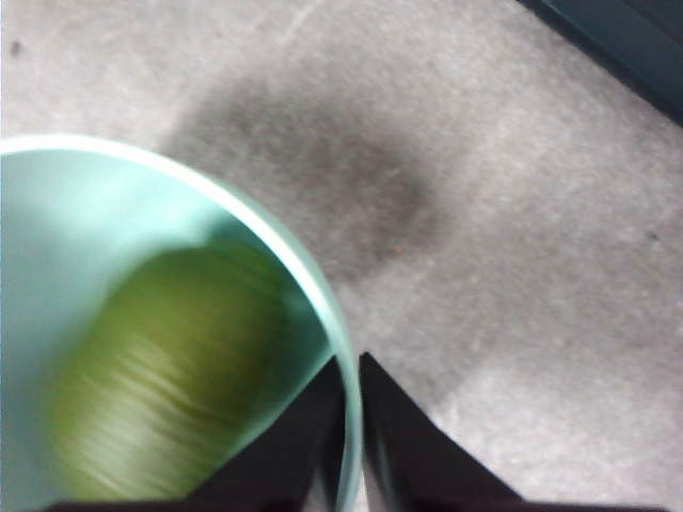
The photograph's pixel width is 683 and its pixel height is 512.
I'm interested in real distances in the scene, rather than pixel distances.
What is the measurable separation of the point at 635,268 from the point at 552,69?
55 millimetres

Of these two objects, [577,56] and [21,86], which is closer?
[577,56]

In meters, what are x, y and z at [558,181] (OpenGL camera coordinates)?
(0.054, 0.019, -0.126)

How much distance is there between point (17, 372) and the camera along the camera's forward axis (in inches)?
5.12

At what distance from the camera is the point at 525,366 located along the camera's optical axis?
138 mm

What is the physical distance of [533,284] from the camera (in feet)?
0.435

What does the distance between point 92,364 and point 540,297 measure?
11.9 cm

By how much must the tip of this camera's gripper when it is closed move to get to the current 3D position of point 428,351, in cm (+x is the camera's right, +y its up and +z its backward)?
(2.2, 0.1, -2.0)

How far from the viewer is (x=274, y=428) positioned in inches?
3.37

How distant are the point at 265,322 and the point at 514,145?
0.263 ft

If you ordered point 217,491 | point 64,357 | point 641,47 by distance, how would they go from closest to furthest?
point 217,491 → point 641,47 → point 64,357

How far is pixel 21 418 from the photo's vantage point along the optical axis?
0.130 m

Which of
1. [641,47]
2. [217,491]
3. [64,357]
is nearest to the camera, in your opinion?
[217,491]

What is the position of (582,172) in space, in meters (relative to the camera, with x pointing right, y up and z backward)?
(0.060, 0.021, -0.124)

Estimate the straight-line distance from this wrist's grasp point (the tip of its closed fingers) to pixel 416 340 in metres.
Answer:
0.028

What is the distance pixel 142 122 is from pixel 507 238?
0.374 ft

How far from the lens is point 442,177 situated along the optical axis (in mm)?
132

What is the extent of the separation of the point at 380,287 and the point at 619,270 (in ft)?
0.209

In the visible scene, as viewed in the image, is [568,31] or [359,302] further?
[359,302]

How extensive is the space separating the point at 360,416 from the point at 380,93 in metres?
0.084

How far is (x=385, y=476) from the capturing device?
3.31 inches

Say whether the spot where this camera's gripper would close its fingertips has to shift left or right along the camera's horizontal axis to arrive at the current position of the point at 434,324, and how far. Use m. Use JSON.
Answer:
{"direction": "right", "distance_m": 0.024}

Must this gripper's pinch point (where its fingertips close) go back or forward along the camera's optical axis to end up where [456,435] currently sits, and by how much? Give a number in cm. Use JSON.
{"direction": "forward", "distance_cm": 2.4}

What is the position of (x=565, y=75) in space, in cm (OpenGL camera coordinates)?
(5.4, 4.5, -12.1)

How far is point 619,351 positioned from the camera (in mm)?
131

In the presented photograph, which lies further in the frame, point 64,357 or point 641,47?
point 64,357

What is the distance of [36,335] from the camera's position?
13.3 cm
